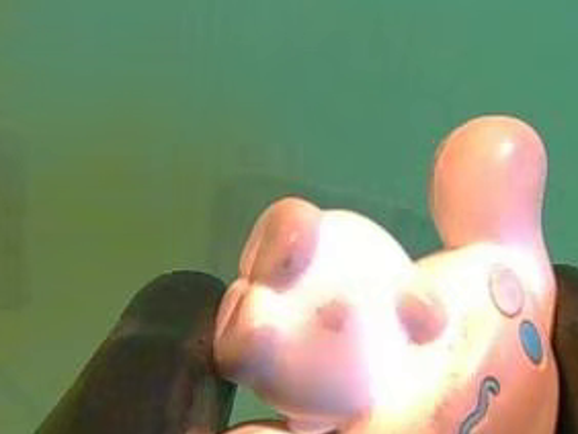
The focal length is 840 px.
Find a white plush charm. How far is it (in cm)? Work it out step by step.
Position in the image: (410, 375)
Endpoints: (216, 339), (548, 339)
Size in the image = 548 − 216 = 332 px
True size ≈ 3.5 cm
Distance = focal length × true size / size in the image = 840 × 3.5 / 332 = 8.9 cm
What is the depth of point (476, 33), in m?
0.16
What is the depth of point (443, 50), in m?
0.17
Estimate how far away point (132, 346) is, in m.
0.08
